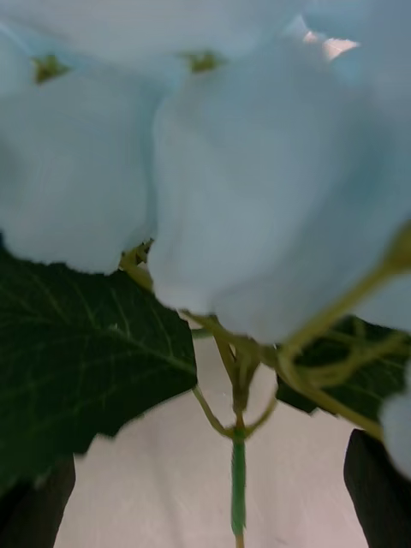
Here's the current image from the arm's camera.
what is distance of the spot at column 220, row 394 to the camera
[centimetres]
That's 15.1 cm.
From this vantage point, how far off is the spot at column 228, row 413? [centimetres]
I'd estimate 15.0 cm.
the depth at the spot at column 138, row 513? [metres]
The camera is 0.145 m from the spot at column 138, row 513.
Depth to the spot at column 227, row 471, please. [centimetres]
Maybe 14.6 cm.
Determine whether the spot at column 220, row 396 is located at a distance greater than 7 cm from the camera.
Yes
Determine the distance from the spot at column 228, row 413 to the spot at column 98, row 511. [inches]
Close to 2.8 in.
